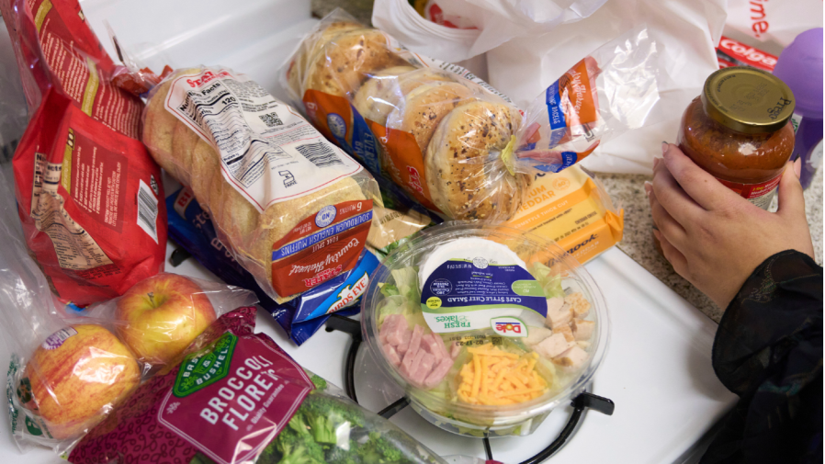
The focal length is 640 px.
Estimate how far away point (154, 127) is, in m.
0.52
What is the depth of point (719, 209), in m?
0.48
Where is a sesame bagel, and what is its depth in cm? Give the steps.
Location: (473, 164)
Opposite edges: (473, 102), (474, 219)
Apparent size = sqrt((474 - 473)^2 + (219 - 102)^2) = 117 px
True size ≈ 9.5 cm
Depth = focal length * true size / apparent size = 640 * 9.5 / 117 = 52.0 cm
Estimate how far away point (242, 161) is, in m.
0.47
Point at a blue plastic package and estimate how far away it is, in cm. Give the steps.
Location: (234, 274)
Opposite edges: (170, 224), (352, 314)
Apparent size = sqrt((352 - 170)^2 + (314 - 224)^2) = 203 px
True size ≈ 16.9 cm
Depth = focal length * true size / apparent size = 640 * 16.9 / 203 = 53.3 cm
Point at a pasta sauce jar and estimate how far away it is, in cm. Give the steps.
Location: (740, 131)
Opposite edges: (731, 67), (753, 203)
Apparent size = sqrt((753 - 731)^2 + (203 - 67)^2) = 138 px
True size ≈ 9.8 cm
Depth = focal length * true size / apparent size = 640 * 9.8 / 138 = 45.4 cm
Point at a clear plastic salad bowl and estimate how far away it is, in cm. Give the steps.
Location: (484, 327)
Opposite edges: (363, 299), (604, 353)
Apparent size = sqrt((604 - 363)^2 + (353 - 299)^2) = 247 px
True size ≈ 17.8 cm
Depth = focal length * true size / apparent size = 640 * 17.8 / 247 = 46.1 cm
